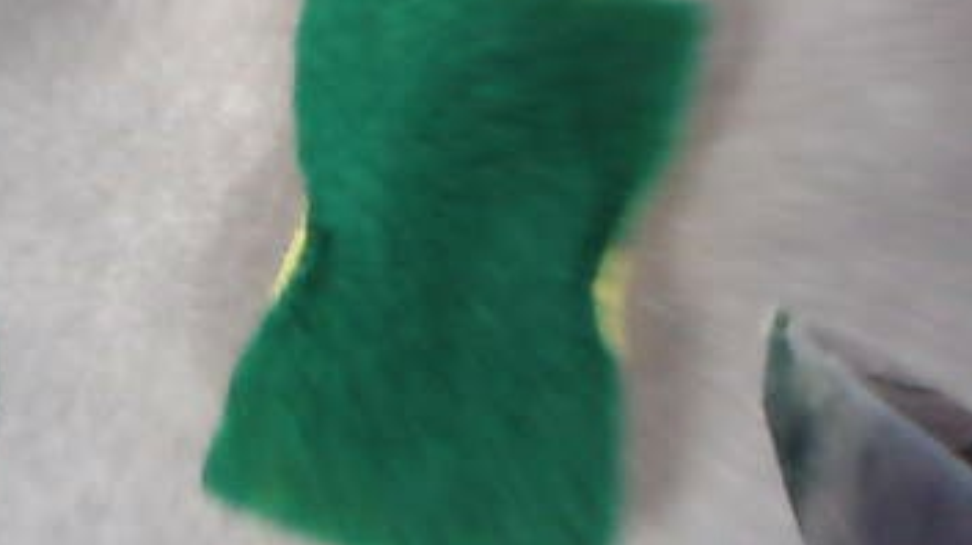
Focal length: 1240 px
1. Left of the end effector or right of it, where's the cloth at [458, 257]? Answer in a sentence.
To bring the tool in line with the cloth at [458, 257], nudge it right.
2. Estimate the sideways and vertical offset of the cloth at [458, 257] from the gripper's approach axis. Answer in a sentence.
It's 0.013 m to the right and 0.026 m down in the gripper's frame.
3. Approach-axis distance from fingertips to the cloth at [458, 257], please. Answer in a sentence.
To be level with the cloth at [458, 257], the gripper must still advance 0.067 m.
